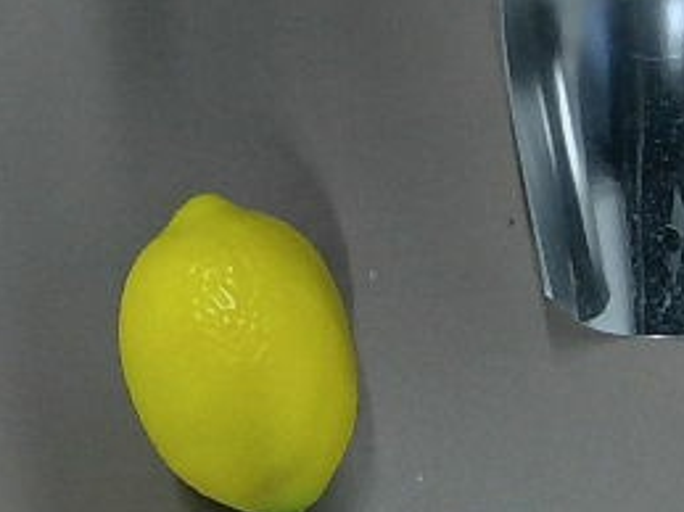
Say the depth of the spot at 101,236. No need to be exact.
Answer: 15 inches.
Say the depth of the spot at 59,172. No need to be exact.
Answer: 15 inches.
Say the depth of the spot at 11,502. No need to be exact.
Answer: 15 inches.
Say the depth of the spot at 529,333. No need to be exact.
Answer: 15 inches.
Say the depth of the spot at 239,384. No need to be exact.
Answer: 13 inches.
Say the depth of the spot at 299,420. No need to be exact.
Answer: 13 inches.
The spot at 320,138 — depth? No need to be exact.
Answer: 15 inches.
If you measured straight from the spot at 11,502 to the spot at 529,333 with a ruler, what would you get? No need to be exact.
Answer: 7 inches.
